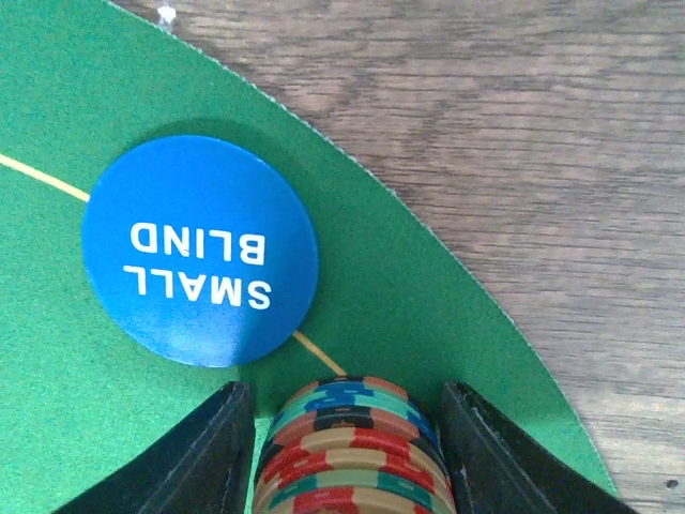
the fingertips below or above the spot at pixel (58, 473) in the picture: Above.
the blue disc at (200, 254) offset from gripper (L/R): Left 3.0 centimetres.
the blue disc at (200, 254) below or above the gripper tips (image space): Above.
